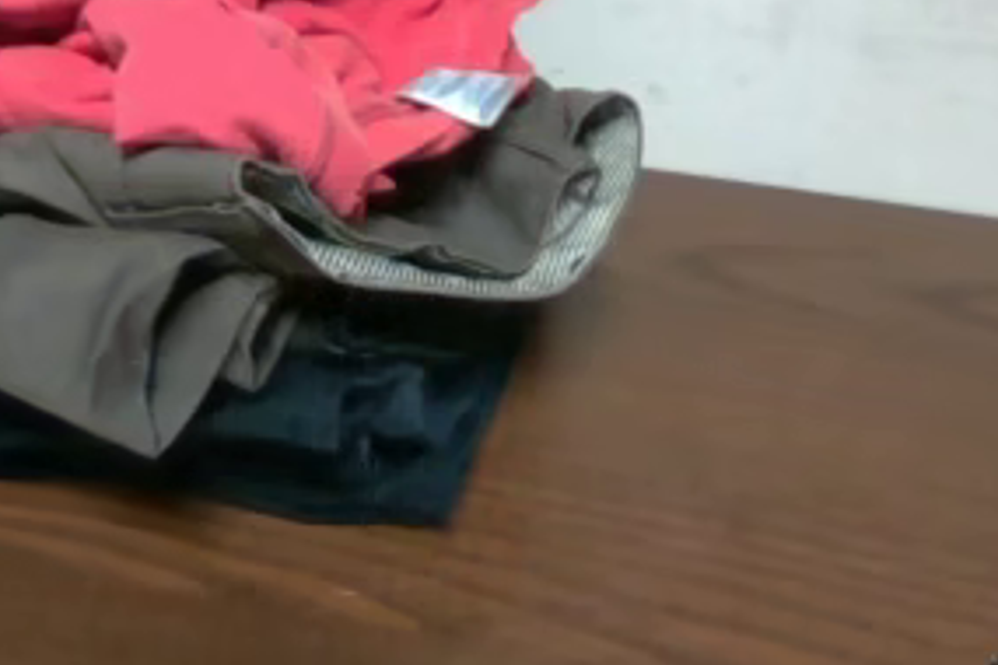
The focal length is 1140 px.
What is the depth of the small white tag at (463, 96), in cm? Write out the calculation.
Real size ~ 3.6 cm
Edge pixels: (401, 88), (508, 103)
Size in the image = sqrt((508 - 401)**2 + (103 - 88)**2) = 108 px
Depth = focal length * real size / size in the image = 1140 * 3.6 / 108 = 38.0 cm
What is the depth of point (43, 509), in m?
0.353
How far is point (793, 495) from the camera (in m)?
0.390
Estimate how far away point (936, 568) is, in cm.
36.5
